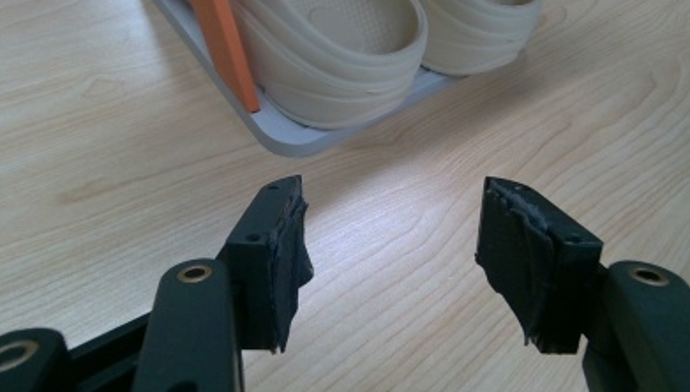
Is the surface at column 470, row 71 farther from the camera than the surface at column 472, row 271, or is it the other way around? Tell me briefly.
The surface at column 470, row 71, I'd say.

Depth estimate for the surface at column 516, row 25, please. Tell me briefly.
Approximately 22.5 cm.

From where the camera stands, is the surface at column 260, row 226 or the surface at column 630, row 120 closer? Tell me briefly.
The surface at column 260, row 226 is closest.

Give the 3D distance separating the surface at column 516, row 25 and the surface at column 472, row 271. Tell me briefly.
About 14.7 cm.

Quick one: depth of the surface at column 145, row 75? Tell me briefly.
22.0 cm or so.

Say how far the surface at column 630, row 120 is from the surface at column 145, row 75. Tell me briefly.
Around 34.9 cm, point to point.

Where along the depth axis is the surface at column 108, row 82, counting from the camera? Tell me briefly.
Its depth is about 21.3 cm.

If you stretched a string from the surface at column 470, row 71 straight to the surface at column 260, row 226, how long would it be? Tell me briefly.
It's about 21.1 cm.

